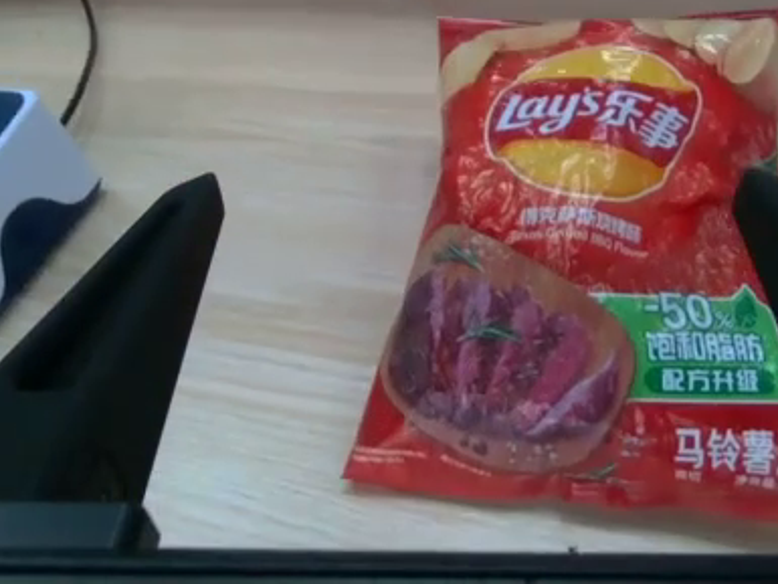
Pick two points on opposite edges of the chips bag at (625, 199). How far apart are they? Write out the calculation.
Real size ~ 18.3 cm
Endpoints: (599, 503), (641, 20)
Apparent size = sqrt((641 - 599)**2 + (503 - 20)**2) = 485 px
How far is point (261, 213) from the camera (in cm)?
34.9
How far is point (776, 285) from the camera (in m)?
0.104
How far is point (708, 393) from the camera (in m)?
0.198
